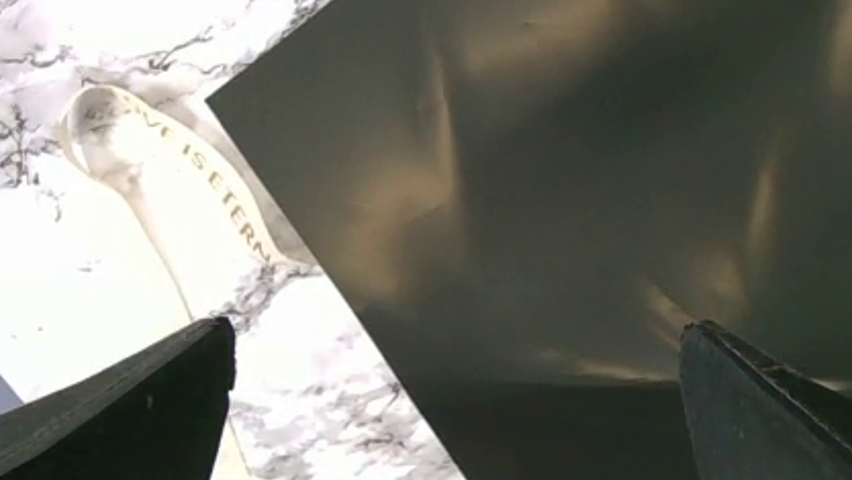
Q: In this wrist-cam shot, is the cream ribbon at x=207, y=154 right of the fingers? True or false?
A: False
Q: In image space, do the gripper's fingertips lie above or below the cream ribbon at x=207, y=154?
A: In the picture, the gripper's fingertips are below the cream ribbon at x=207, y=154.
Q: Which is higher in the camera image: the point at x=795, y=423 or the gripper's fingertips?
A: In the camera image, the gripper's fingertips appear higher than the point at x=795, y=423.
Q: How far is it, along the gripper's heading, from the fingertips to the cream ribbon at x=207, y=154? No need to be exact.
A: Looks like 6 inches.
